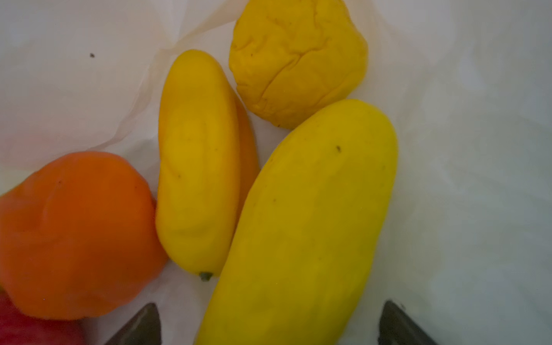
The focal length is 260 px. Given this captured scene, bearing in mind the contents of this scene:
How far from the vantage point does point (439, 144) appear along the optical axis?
14.1 centimetres

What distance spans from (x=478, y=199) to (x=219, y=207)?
121 mm

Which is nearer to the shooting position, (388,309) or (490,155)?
(388,309)

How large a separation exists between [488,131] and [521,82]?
0.104ft

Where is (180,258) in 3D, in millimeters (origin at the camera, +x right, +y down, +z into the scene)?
(-42, 35, 114)

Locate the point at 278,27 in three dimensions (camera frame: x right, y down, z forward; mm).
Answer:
(1, -56, 107)

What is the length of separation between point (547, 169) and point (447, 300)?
75 mm

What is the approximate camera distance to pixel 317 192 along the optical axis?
0.285ft

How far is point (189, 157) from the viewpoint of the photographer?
10.5cm

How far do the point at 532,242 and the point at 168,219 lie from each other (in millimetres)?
154

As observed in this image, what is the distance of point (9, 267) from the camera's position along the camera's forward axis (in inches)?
4.12

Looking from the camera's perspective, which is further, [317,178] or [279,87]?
[279,87]

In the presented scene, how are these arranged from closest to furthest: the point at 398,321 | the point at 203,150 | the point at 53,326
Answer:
the point at 398,321, the point at 203,150, the point at 53,326

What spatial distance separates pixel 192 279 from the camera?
0.145 metres

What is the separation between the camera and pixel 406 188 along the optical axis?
13.6 cm

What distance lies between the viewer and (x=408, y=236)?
126mm

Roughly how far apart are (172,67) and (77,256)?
0.088m

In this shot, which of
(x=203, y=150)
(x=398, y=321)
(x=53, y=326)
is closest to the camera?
(x=398, y=321)

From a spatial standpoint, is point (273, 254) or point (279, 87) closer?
point (273, 254)

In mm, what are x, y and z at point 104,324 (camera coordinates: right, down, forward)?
(-99, 81, 147)

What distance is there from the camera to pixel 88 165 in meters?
0.123

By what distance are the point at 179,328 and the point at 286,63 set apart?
13.3 cm

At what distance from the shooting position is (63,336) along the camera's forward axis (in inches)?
4.97
